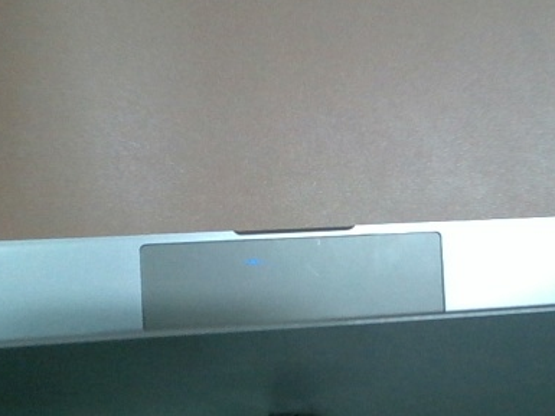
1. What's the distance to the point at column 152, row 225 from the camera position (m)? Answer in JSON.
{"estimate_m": 0.255}
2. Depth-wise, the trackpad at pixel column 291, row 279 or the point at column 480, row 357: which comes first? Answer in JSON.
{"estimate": "point at column 480, row 357"}
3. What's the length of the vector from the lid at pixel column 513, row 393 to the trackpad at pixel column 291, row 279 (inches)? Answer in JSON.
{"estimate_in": 4.6}
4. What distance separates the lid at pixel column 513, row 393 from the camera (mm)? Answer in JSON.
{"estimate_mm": 150}
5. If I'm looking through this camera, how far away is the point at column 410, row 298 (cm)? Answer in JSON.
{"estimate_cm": 24.9}
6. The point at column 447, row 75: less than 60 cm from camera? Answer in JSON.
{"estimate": true}
